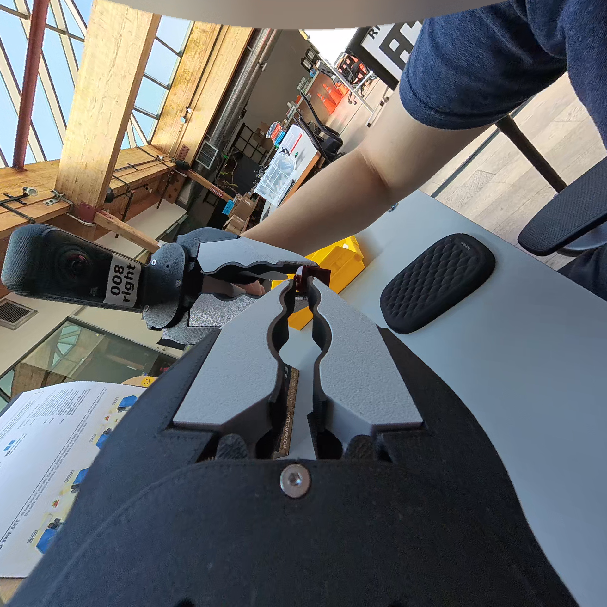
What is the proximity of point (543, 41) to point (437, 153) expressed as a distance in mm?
109

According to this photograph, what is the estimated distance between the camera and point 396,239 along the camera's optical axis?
57.7 cm

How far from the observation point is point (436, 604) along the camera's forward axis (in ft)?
0.121

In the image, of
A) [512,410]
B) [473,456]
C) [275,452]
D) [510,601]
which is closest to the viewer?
[510,601]

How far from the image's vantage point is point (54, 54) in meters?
4.170

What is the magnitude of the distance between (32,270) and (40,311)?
5406 mm

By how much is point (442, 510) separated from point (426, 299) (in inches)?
15.43

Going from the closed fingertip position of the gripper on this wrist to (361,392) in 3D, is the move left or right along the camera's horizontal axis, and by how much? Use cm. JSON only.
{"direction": "right", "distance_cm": 1.7}

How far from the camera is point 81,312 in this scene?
4.340 meters

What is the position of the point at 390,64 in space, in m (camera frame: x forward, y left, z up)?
(0.687, -0.236, 0.644)

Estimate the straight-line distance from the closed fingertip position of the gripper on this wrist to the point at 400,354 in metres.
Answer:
0.082

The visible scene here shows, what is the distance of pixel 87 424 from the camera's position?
470 mm

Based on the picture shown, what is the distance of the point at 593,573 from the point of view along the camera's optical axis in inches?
7.13

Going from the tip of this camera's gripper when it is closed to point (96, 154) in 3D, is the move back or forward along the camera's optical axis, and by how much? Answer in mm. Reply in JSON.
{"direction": "forward", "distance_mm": 3553}

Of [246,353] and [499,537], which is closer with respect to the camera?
[499,537]

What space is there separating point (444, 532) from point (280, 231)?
0.294 meters

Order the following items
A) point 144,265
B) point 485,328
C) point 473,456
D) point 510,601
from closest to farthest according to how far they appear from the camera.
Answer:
point 510,601
point 473,456
point 144,265
point 485,328

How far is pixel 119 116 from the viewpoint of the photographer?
11.411 ft

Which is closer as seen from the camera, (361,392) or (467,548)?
(467,548)

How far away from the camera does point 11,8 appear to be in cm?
354.2

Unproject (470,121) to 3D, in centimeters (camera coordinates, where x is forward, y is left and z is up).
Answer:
(23.8, -15.6, 16.9)

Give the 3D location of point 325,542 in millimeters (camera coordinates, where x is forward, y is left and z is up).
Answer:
(43, -4, -40)

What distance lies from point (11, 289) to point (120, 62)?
4764 millimetres

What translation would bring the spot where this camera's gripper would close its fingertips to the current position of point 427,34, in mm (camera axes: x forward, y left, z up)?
(53, -100, 203)

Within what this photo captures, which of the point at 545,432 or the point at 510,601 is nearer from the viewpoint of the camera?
the point at 510,601

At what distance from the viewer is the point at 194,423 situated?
6.5cm

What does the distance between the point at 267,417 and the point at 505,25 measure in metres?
0.281
